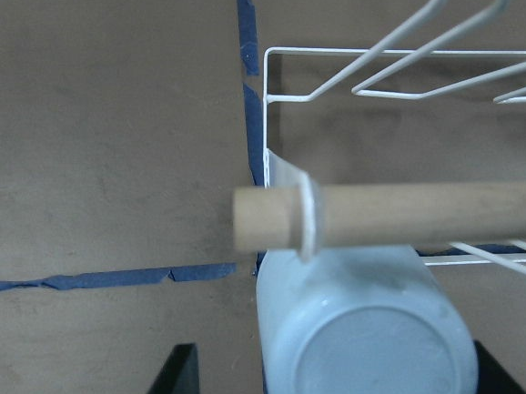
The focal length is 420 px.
Query: How far is the inverted IKEA cup @ x=369, y=344 from the end of the gripper fingers in centimeters? Round it.
Result: 6 centimeters
